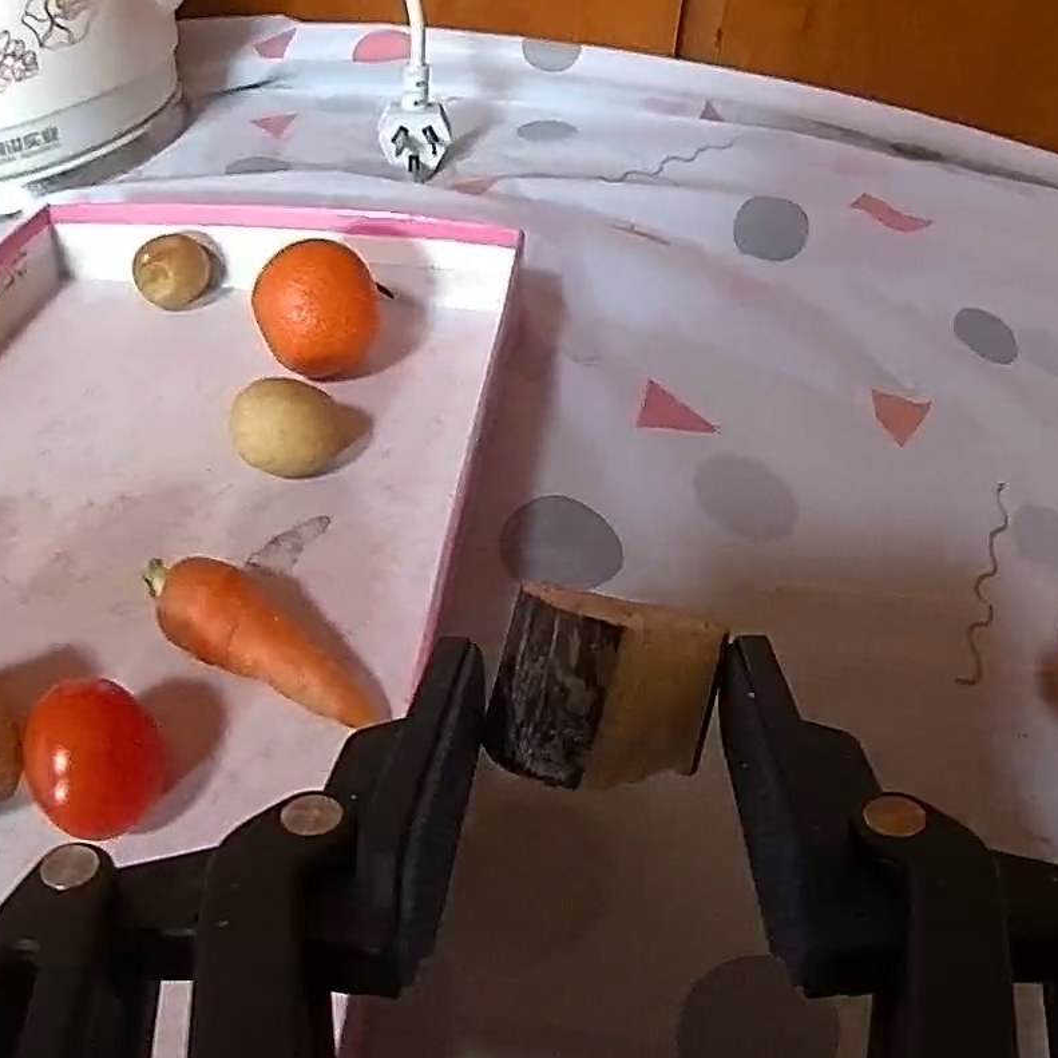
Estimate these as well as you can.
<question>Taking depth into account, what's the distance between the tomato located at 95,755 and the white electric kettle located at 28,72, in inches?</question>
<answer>Around 12.3 in.</answer>
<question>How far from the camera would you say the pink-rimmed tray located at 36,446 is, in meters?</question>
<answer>Around 0.198 m.</answer>
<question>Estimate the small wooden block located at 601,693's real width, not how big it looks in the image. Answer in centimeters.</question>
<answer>Around 2.9 cm.</answer>
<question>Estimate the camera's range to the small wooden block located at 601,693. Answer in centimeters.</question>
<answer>Around 10.3 cm.</answer>
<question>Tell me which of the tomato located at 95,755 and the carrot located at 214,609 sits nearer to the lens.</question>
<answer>The tomato.</answer>
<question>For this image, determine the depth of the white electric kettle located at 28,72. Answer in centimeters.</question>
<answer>Around 27.1 cm.</answer>
